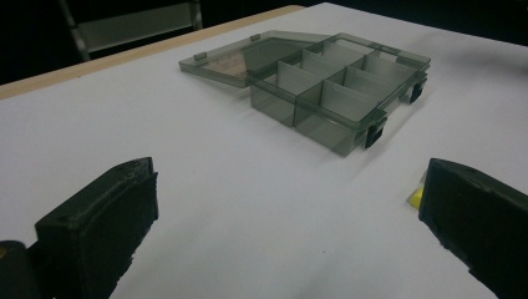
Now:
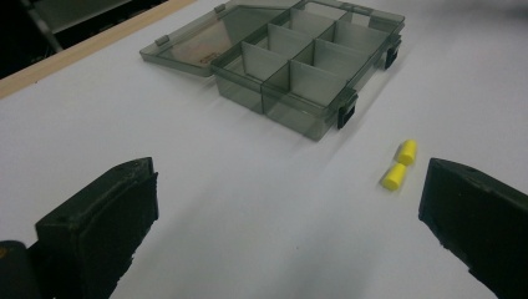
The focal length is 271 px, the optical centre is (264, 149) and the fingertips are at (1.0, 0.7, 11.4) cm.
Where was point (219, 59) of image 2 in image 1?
[257, 72]
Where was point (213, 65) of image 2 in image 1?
[251, 76]
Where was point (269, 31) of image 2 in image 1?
[303, 57]
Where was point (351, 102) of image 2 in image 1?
[381, 123]
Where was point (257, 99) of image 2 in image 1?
[289, 111]
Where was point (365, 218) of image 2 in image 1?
[392, 232]
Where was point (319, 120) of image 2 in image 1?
[350, 134]
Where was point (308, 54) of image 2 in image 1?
[339, 79]
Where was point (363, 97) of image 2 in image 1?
[389, 124]
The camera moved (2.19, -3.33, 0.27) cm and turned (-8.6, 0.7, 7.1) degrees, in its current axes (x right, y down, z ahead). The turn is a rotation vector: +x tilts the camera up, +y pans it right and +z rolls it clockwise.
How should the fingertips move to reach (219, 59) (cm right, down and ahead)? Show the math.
In image 1: (257, 72)
Lens distortion: small
With the camera's turn undone = (257, 72) rotated by (8.6, -0.7, -7.1) degrees = (241, 28)
Disparity in y = 28 - 59 = -31 px
Pixels from centre = 28 - 149 = -121 px
Depth = (focal length * move down - pixels from centre * move ahead) / disparity = (271 * (-3.33) - (-121) * 0.27) / (-31) = (-902.43 - (-32.67)) / (-31) = -869.76 / (-31) = 28.1 cm
Right of the camera = (x - centre x) * depth / focal length = (219 - 264) * 28.1 / 271 = -4.7 cm
Down from the camera = (y - centre y) * depth / focal length = (59 - 149) * 28.1 / 271 = -9.3 cm
Offset = (right, down, depth) - fingertips = (-4.7, -9.3, 28.1) - (1.0, 0.7, 11.4) = (-5.7, -10.0, 16.7) cm
Is that point where the fingertips would close? no
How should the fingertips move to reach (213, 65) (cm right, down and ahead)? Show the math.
In image 1: (251, 76)
Lens distortion: small
With the camera's turn undone = (251, 76) rotated by (8.6, -0.7, -7.1) degrees = (235, 33)
Disparity in y = 33 - 65 = -32 px
Pixels from centre = 33 - 149 = -116 px
Depth = (focal length * move down - pixels from centre * move ahead) / disparity = (271 * (-3.33) - (-116) * 0.27) / (-32) = (-902.43 - (-31.32)) / (-32) = -871.11 / (-32) = 27.2 cm
Right of the camera = (x - centre x) * depth / focal length = (213 - 264) * 27.2 / 271 = -5.1 cm
Down from the camera = (y - centre y) * depth / focal length = (65 - 149) * 27.2 / 271 = -8.4 cm
Offset = (right, down, depth) - fingertips = (-5.1, -8.4, 27.2) - (1.0, 0.7, 11.4) = (-6.1, -9.1, 15.8) cm
Is that point where the fingertips would close? no
